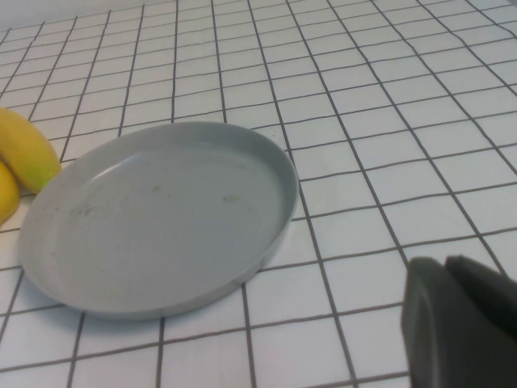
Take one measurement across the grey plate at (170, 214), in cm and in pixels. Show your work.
Actual size ≈ 18.5 cm
Edge pixels: (21, 263), (297, 180)
Size in the image = sqrt((297 - 21)^2 + (263 - 180)^2) = 288 px
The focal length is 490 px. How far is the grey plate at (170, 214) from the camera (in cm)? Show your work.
Depth = focal length * actual size / size in the image = 490 * 18.5 / 288 = 31.5 cm
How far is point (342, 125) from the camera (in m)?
0.408
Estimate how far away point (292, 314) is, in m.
0.273
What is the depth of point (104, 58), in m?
0.580
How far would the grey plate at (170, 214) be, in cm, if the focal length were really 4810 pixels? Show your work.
Depth = focal length * actual size / size in the image = 4810 * 18.5 / 288 = 309.0 cm
